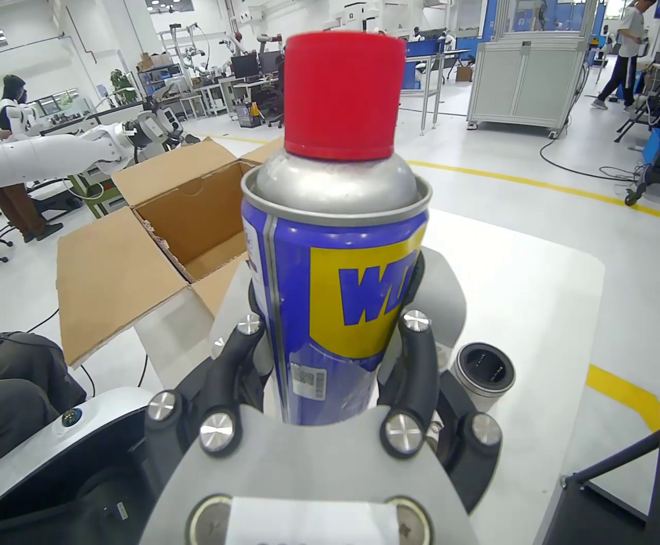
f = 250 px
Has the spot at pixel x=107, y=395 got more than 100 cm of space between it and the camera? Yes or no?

No.

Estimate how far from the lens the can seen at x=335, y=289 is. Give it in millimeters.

74 mm.

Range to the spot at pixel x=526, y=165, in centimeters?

201 cm.

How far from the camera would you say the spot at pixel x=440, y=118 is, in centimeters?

326 cm.

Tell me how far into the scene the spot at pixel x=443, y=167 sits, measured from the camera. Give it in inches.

84 in.

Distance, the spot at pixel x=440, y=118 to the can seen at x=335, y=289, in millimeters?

4112 mm.

